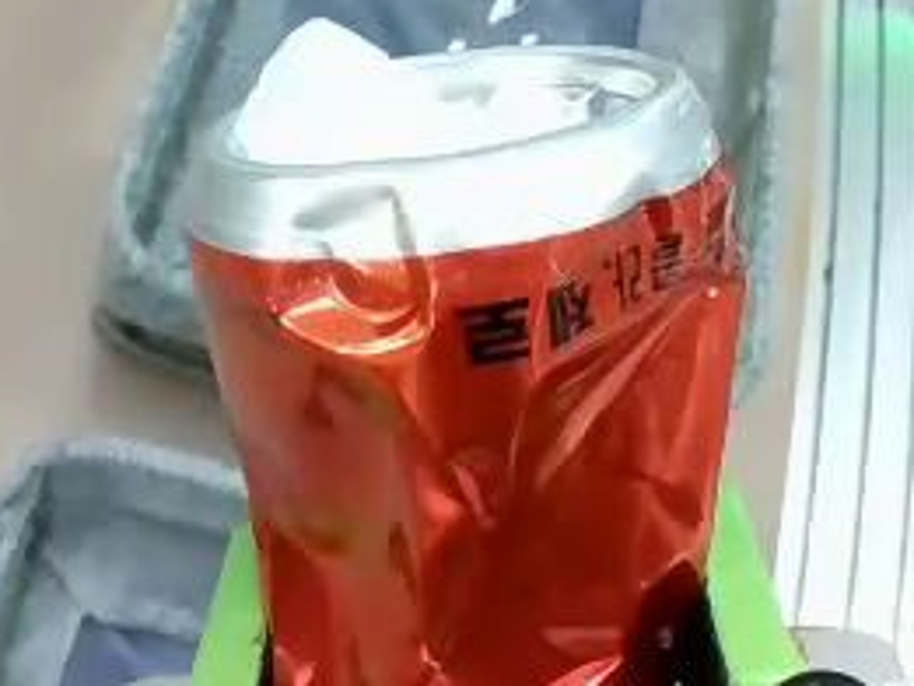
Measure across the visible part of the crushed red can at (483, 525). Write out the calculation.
Actual size ≈ 4.4 cm
Edges: (260, 553), (712, 498)
Size in pixels = √((712 - 260)² + (553 - 498)²) = 455 px
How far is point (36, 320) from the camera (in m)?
0.466
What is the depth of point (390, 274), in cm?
10.0
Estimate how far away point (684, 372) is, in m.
0.111
